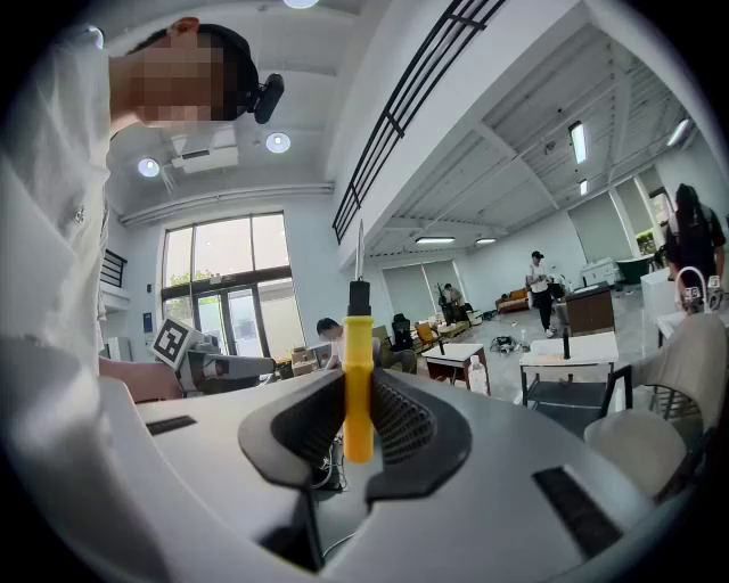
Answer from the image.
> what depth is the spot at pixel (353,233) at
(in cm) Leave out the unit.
332.1
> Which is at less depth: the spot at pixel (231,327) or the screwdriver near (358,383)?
screwdriver near (358,383)
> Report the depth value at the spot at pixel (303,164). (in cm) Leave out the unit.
409.1
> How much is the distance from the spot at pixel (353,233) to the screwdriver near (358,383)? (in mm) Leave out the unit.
3420
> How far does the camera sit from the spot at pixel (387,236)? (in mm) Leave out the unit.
3688
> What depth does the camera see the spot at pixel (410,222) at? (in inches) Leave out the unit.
119.4
